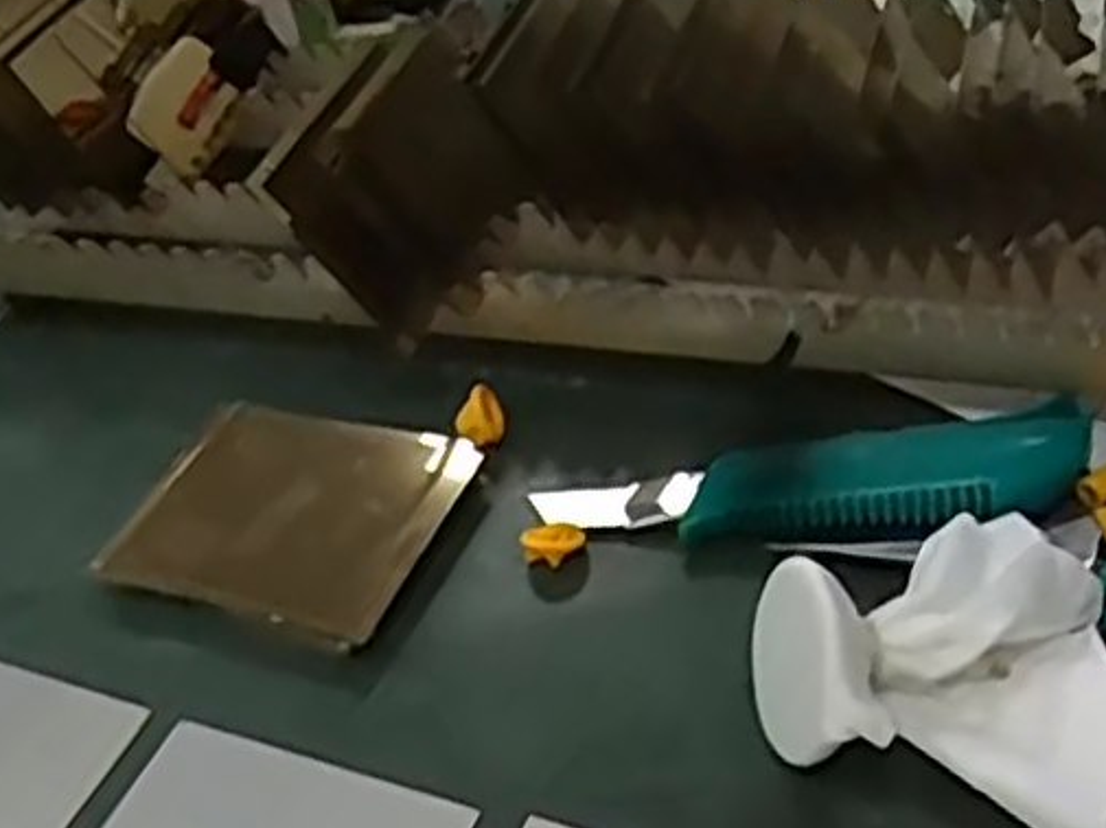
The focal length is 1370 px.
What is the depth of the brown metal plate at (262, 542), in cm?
45.3
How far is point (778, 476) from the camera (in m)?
0.428
